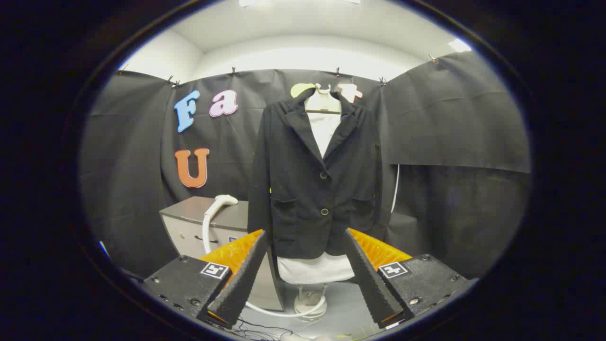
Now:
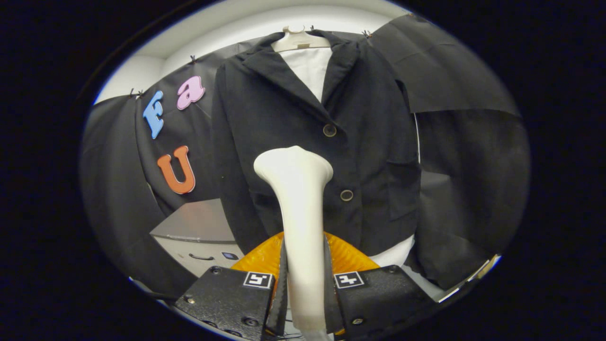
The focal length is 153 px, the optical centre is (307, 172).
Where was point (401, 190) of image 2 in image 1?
[358, 216]
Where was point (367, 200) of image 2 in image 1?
[336, 217]
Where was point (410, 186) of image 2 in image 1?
[364, 215]
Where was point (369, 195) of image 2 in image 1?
[337, 214]
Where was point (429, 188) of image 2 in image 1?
[397, 227]
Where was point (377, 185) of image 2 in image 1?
[343, 210]
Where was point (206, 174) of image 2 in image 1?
[217, 178]
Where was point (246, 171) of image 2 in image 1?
[272, 187]
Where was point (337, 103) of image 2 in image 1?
[331, 161]
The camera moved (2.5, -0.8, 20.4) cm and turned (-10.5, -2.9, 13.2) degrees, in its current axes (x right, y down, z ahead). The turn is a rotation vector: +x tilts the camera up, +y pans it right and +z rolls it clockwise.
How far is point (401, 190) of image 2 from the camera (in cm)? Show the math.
Same point in image 1: (358, 216)
Lens distortion: too large to triangulate
Depth ≈ 25.9 cm
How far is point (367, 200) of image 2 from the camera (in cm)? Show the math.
Same point in image 1: (336, 217)
Lens distortion: too large to triangulate
Depth ≈ 26.3 cm
